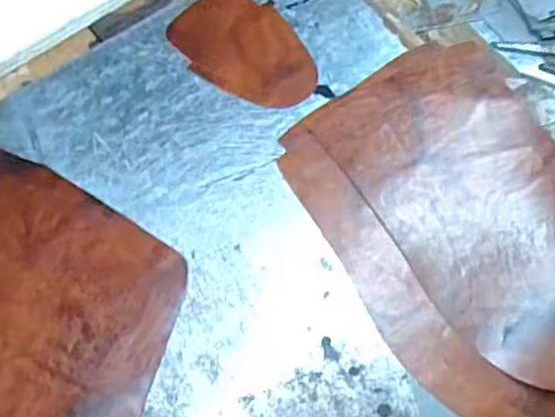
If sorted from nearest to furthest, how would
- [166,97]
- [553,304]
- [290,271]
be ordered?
[553,304]
[290,271]
[166,97]

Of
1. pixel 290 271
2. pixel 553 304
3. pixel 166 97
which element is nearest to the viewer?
pixel 553 304

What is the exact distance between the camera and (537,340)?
46.4 cm

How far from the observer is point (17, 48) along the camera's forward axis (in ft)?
2.134

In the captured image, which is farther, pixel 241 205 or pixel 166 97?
pixel 166 97

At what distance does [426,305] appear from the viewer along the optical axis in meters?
0.495

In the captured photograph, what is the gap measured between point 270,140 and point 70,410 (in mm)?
277

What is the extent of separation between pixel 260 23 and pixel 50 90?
0.217 meters

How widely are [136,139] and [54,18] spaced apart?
0.175 m

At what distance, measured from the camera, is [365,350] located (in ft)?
1.612

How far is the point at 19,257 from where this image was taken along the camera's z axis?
55.4cm

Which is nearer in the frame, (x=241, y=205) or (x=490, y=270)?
(x=490, y=270)

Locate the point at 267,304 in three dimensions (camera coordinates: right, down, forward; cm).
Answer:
(-0.8, 7.8, 51.8)

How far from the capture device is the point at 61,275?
1.774 ft

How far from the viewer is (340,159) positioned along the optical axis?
1.830 feet

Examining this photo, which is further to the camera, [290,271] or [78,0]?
[78,0]

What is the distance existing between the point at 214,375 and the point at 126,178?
0.641ft

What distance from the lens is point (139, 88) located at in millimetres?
619

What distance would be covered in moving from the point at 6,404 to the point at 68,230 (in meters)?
0.146

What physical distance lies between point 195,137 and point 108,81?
0.368 ft

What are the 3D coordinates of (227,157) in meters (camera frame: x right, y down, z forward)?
(-0.045, -0.047, 0.575)

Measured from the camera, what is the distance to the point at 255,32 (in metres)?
0.633

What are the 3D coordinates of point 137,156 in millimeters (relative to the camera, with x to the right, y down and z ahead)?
(-127, -48, 585)
